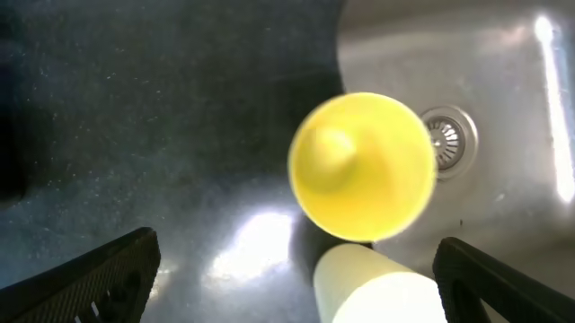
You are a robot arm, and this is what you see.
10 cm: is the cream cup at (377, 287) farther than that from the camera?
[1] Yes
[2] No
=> [1]
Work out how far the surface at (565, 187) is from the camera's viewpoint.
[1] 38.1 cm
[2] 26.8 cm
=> [2]
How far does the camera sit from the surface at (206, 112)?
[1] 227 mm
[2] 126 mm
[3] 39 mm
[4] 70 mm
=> [1]
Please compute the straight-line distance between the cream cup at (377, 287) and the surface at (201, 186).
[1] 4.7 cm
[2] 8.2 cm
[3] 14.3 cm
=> [3]
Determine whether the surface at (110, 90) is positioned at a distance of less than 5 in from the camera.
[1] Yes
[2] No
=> [2]
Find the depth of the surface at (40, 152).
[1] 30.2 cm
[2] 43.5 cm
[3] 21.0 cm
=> [3]
